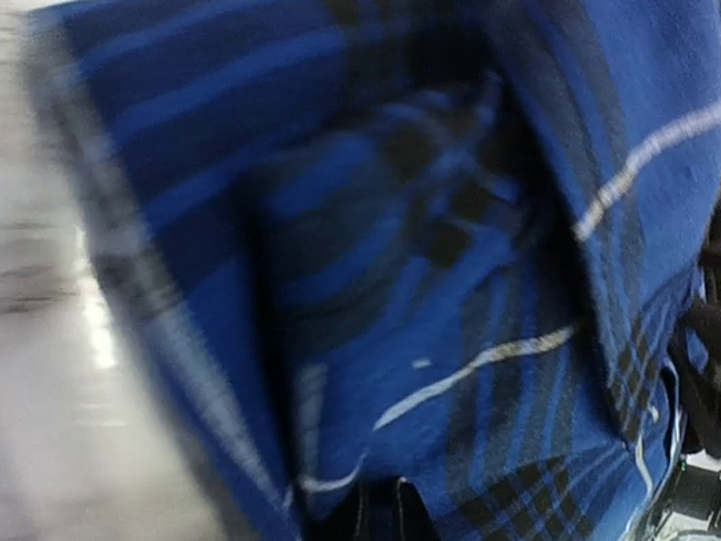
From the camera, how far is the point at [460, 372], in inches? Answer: Depth: 3.9 in.
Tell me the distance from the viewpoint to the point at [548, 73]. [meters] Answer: It's about 0.090 m away.
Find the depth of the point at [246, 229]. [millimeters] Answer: Around 75 mm.
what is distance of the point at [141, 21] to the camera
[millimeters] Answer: Close to 62 mm.
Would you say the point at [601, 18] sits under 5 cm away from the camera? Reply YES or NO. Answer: NO
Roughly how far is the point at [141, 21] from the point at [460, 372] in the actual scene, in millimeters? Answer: 93 mm or so.
